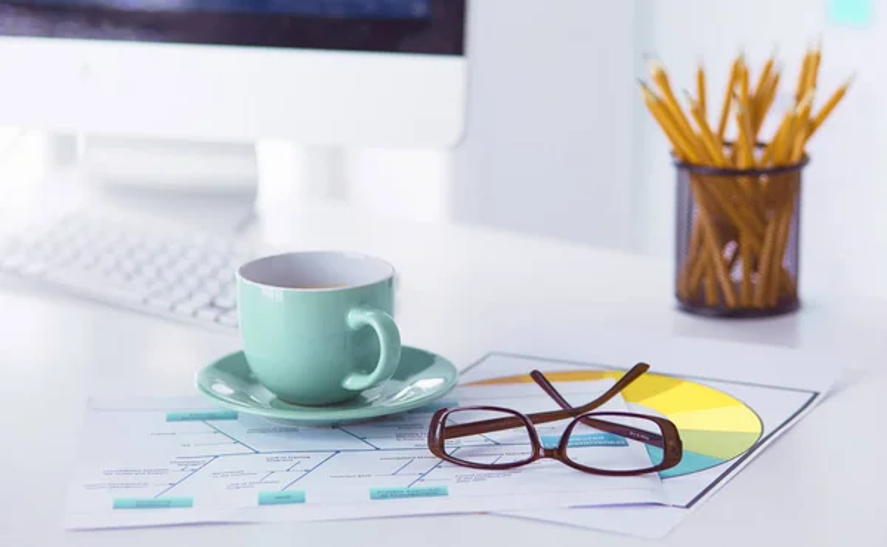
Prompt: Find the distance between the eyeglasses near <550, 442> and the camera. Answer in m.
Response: The camera is 1.001 metres from the eyeglasses near <550, 442>.

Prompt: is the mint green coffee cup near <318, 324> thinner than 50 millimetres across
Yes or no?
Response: no

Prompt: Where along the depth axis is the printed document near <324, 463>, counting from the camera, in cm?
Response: Close to 97.4 centimetres.

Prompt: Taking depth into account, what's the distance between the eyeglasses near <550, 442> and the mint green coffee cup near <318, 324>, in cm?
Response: That's roughly 14.6 centimetres.

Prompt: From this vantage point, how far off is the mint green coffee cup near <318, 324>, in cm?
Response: I'd say 101.9 centimetres.

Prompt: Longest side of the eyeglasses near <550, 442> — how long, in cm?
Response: Around 13.6 centimetres, longest side.

